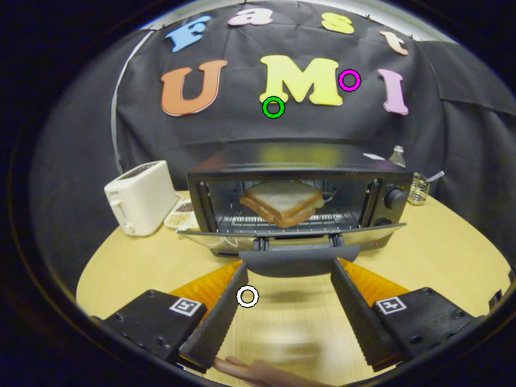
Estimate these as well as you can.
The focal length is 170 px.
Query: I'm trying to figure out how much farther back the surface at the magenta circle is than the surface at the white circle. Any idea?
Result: about 356 millimeters
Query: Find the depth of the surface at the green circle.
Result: about 653 millimeters
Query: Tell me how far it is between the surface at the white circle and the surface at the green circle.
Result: about 742 millimeters
